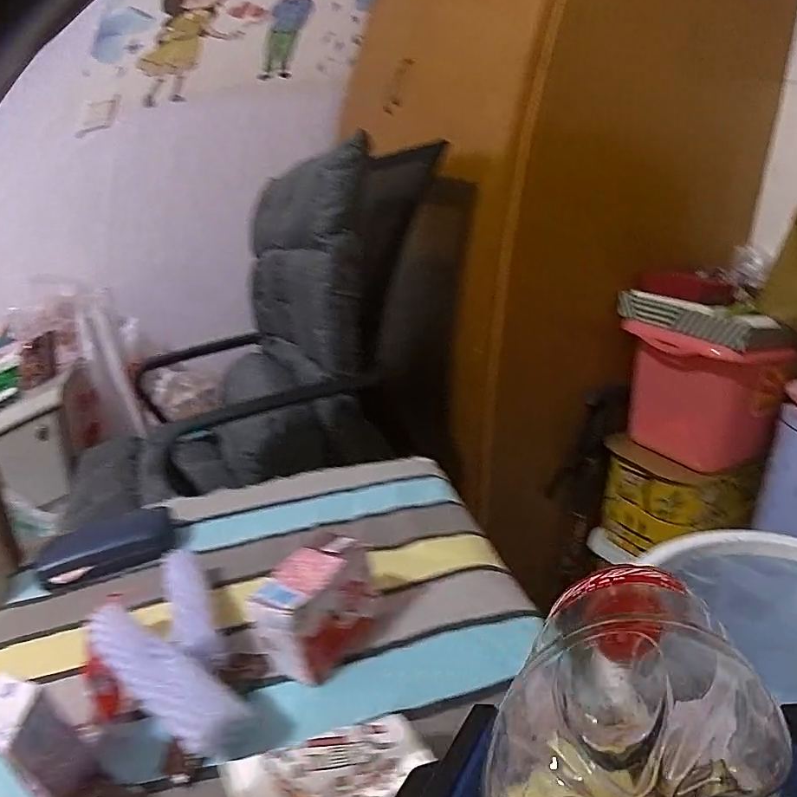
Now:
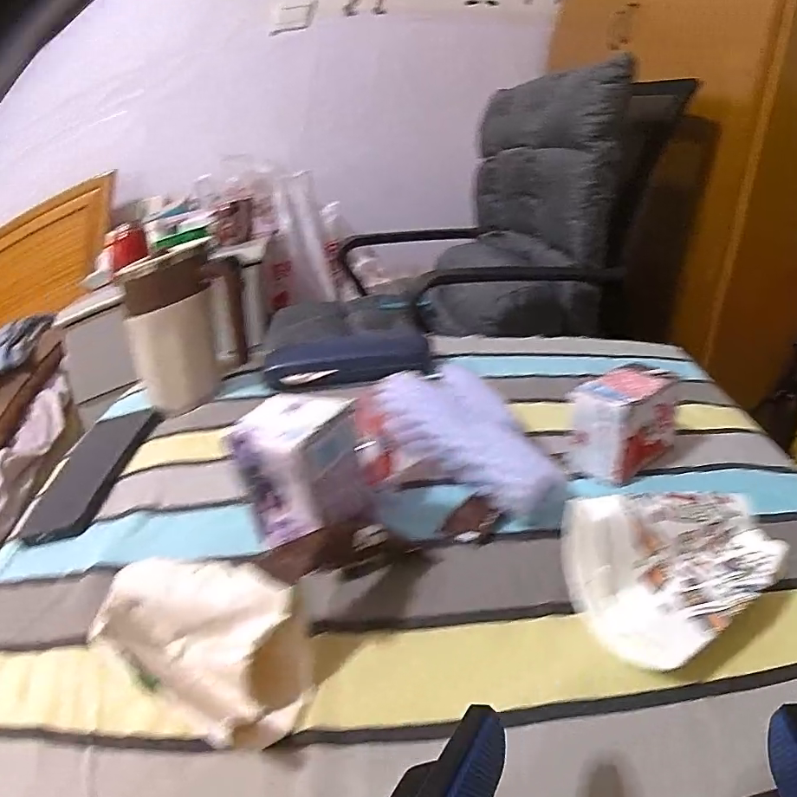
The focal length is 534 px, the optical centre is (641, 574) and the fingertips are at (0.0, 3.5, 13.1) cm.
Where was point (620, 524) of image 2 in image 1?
[263, 790]
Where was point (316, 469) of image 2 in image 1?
[31, 760]
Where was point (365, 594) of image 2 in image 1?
out of view
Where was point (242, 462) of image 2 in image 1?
out of view
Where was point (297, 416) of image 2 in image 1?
[10, 704]
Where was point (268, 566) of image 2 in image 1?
out of view
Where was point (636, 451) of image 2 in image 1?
[327, 645]
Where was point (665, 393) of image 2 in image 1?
[348, 572]
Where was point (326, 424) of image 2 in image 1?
[26, 718]
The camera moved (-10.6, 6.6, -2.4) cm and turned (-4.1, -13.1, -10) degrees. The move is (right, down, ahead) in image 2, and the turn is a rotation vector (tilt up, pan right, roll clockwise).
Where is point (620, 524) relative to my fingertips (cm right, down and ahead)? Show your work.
Same point in image 1: (263, 790)
Lens distortion: too large to triangulate
Estimated depth: about 20.9 cm
Right of the camera = (x - centre x) * depth / focal length = (620 - 641) * 20.9 / 534 = -0.8 cm
Down from the camera = (y - centre y) * depth / focal length = (524 - 574) * 20.9 / 534 = -2.0 cm
From the fingertips = (right, down, depth) - fingertips = (-0.8, -2.0, 20.9) - (0.0, 3.5, 13.1) = (-0.8, -5.5, 7.8) cm
Between the fingers? no
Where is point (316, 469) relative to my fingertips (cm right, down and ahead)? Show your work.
Same point in image 1: (31, 760)
Lens distortion: too large to triangulate
Estimated depth: about 17.6 cm
Right of the camera: about -12.5 cm
Down from the camera: about -4.1 cm
From the fingertips = (right, down, depth) - fingertips = (-12.5, -4.1, 17.6) - (0.0, 3.5, 13.1) = (-12.5, -7.6, 4.5) cm
Between the fingers? no
